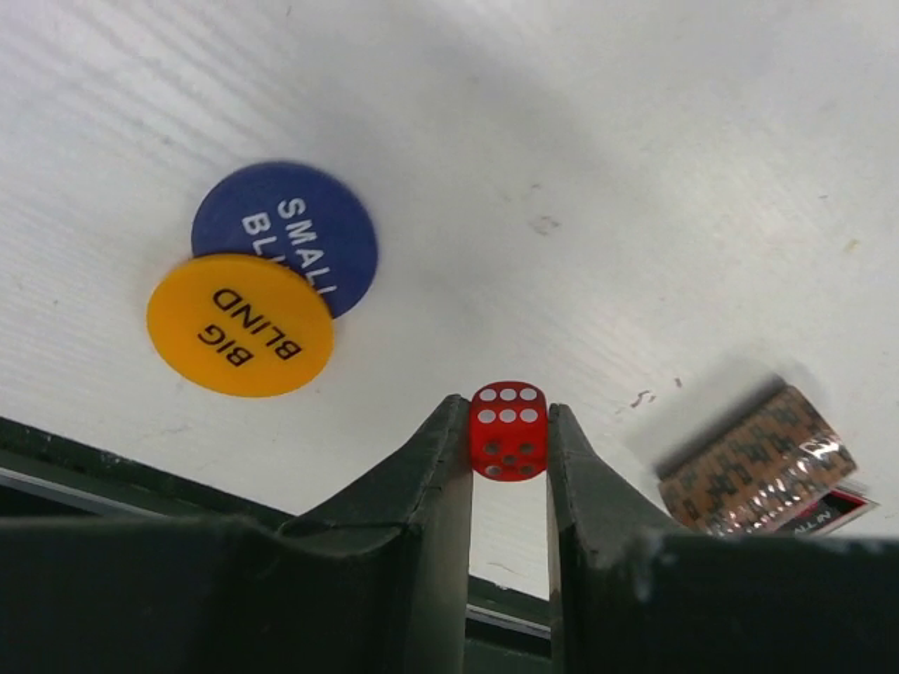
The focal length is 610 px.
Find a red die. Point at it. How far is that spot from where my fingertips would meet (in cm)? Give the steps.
Where the fingertips would meet: pixel (512, 413), depth ≈ 14.9 cm
Red die: pixel (509, 414), depth ≈ 12.8 cm
Ahead = object depth - fingertip depth = 12.8 - 14.9 = -2.1 cm
Right of the fingertips ≈ 0.0 cm
Down from the fingertips ≈ -0.2 cm
Straight-line distance = √(ahead² + right² + down²) = √((-2.1)² + 0.0² + (-0.2)²) = 2.1 cm
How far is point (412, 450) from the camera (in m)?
0.107
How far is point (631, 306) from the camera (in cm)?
20.8
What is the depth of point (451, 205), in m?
0.173
